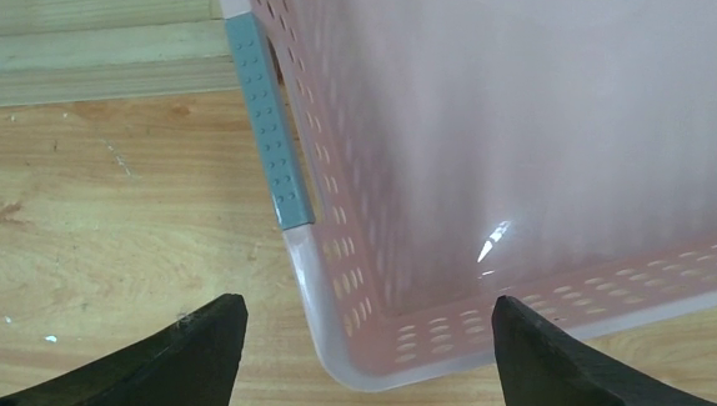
Camera-to-point at (41, 249) range? -> 295 millimetres
Relative to the camera, is the point at (33, 170) farther off than the point at (698, 204)? -> Yes
How far does the point at (370, 15) lie from the point of view of this shot? -> 278 millimetres
